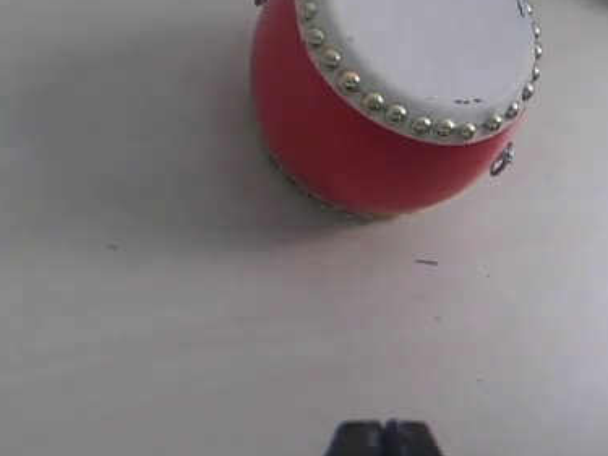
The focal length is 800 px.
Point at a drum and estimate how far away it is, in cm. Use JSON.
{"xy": [394, 72], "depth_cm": 34.0}
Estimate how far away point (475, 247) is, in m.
0.46
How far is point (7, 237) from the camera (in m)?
0.36
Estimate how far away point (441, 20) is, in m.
0.36
